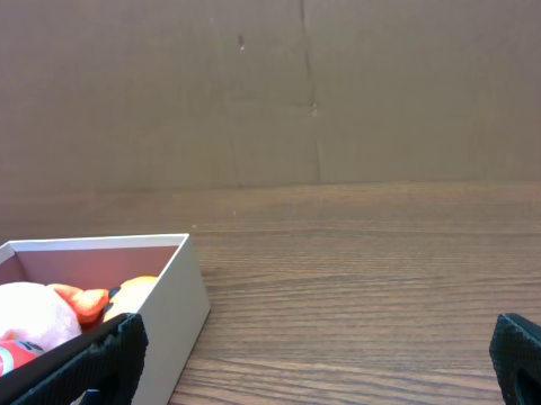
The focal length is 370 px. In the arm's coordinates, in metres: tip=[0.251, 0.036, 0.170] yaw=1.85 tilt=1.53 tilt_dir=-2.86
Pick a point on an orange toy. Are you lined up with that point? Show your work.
Orange toy: at (87, 302)
Spot straight below the gripper: below the picture
Offset right in the picture ≈ -0.231 m
Offset up in the picture ≈ 0.194 m
Picture right, in the arm's axes = (cos(yaw), sin(yaw)) = (cos(1.85), sin(1.85)) = (-0.276, 0.961)
Picture up, in the arm's axes = (-sin(yaw), cos(yaw)) = (-0.961, -0.276)
Move = offset right × picture right + offset up × picture up = -0.231 × (-0.276, 0.961) + 0.194 × (-0.961, -0.276) = (-0.123, -0.276) m
Goal = tip + move = (0.251, 0.036) + (-0.123, -0.276) = (0.128, -0.240) m
Distance to move = √((-0.123)² + (-0.276)²) = 0.302 m
Lined up (within 0.02 m)? 0.302 ≥ 0.02, so no
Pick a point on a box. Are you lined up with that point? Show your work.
Box: at (85, 262)
Spot straight below the gripper: below the picture
Offset right in the picture ≈ -0.246 m
Offset up in the picture ≈ 0.229 m
Picture right, in the arm's axes = (cos(yaw), sin(yaw)) = (cos(1.85), sin(1.85)) = (-0.276, 0.961)
Picture up, in the arm's axes = (-sin(yaw), cos(yaw)) = (-0.961, -0.276)
Move = offset right × picture right + offset up × picture up = -0.246 × (-0.276, 0.961) + 0.229 × (-0.961, -0.276) = (-0.152, -0.300) m
Goal = tip + move = (0.251, 0.036) + (-0.152, -0.300) = (0.099, -0.264) m
Distance to move = √((-0.152)² + (-0.300)²) = 0.336 m
Lined up (within 0.02 m)? 0.336 ≥ 0.02, so no
